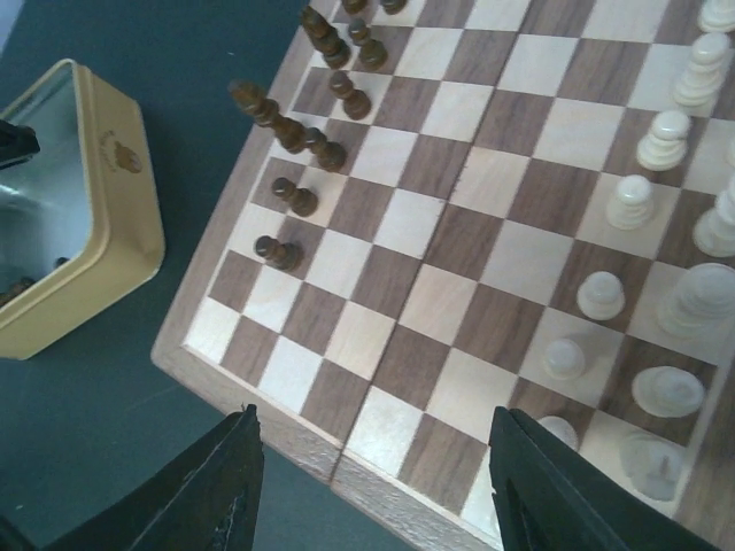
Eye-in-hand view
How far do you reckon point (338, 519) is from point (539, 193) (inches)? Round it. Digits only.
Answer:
7
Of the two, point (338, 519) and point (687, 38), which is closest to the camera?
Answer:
point (687, 38)
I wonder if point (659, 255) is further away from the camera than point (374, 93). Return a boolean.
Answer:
false
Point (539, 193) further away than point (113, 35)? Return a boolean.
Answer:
false
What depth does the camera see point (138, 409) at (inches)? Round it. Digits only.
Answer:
12
